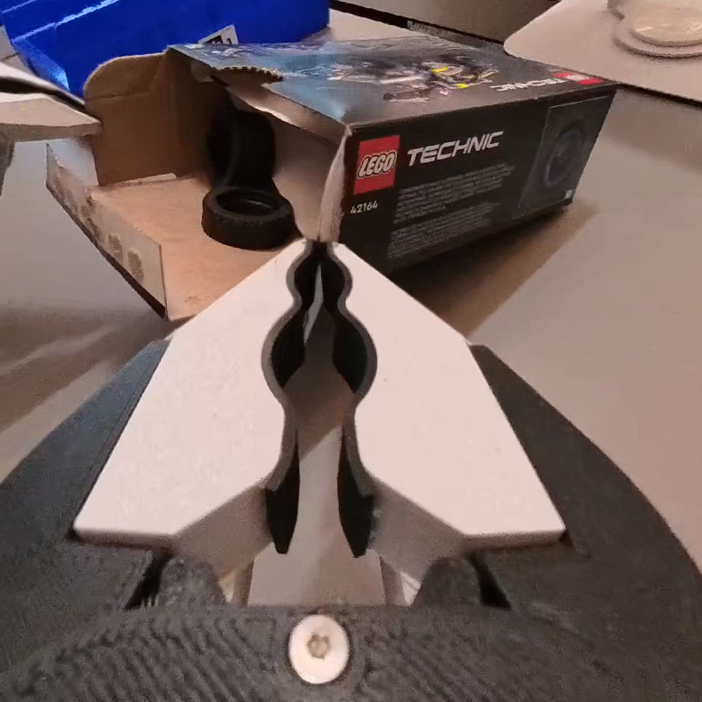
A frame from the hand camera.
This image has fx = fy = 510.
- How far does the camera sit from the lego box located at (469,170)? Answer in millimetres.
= 211
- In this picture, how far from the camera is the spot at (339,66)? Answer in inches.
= 8.9
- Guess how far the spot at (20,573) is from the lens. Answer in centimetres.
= 6.1
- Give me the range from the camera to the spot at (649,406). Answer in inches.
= 9.4
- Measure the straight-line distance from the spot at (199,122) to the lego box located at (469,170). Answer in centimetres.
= 14.3
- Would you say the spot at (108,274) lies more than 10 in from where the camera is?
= yep
